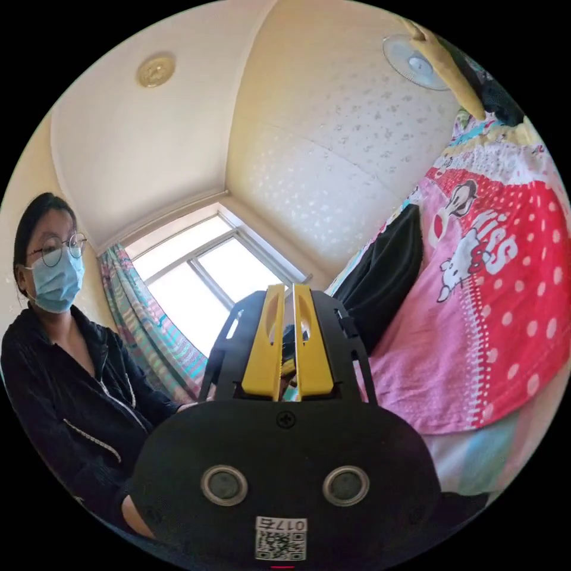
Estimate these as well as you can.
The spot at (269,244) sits 2.40 meters from the camera.
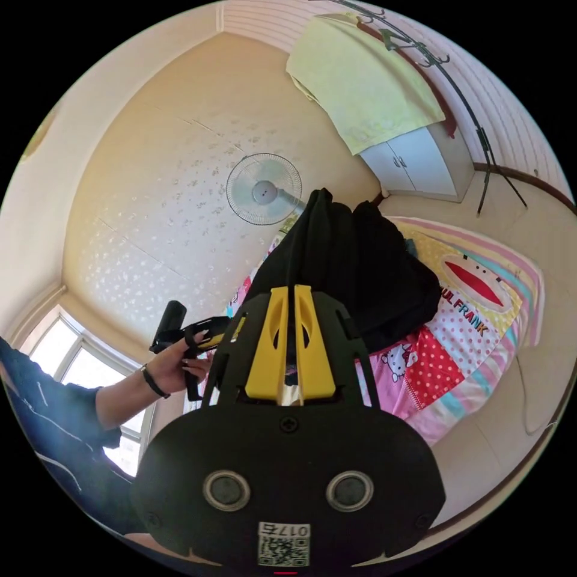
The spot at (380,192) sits 1.45 meters from the camera.
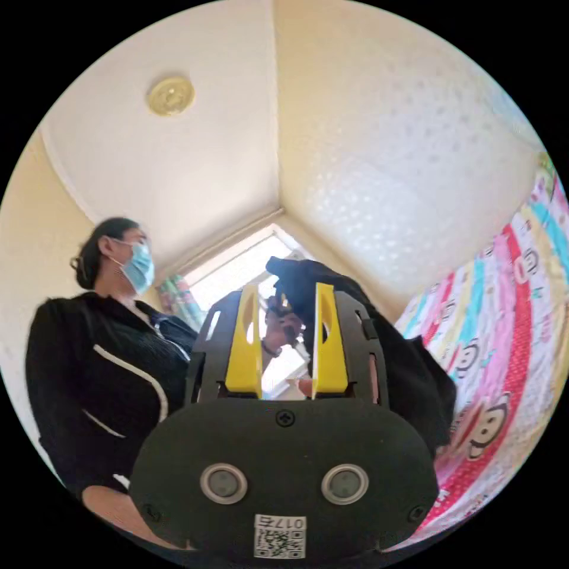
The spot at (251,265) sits 2.57 meters from the camera.
